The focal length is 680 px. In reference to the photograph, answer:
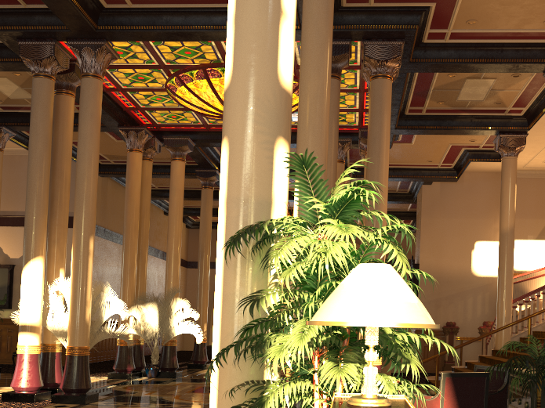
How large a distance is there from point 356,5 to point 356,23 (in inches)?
10.2

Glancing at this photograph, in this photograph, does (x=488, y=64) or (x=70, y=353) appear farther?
(x=488, y=64)

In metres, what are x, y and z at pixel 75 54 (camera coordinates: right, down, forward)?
(-3.23, -2.40, 11.83)

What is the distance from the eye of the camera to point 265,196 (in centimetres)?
337

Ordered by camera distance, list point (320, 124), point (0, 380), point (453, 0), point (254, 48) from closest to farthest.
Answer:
point (254, 48)
point (320, 124)
point (453, 0)
point (0, 380)

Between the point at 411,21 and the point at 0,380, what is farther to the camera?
the point at 0,380

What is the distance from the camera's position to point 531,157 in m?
19.3

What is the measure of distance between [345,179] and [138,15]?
8985 mm

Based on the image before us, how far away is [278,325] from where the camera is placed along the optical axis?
3339 millimetres

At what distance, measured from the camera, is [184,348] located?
3275 centimetres

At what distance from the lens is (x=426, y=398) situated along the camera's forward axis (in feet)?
23.1

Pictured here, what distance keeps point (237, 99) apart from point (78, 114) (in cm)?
1400

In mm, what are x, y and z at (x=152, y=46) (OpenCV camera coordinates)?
(-2116, -2710, 12626)

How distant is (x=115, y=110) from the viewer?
1596 cm

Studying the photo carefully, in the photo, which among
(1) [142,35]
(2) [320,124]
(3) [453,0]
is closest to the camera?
(2) [320,124]

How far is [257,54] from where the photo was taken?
3481 mm

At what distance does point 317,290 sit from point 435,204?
1940 cm

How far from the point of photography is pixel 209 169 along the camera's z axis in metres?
20.5

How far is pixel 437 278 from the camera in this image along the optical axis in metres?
21.0

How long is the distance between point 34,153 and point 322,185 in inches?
377

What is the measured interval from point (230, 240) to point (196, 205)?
25.6m

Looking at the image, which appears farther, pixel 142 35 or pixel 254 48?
pixel 142 35

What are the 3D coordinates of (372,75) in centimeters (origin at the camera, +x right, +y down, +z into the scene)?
(158, -203, 1128)
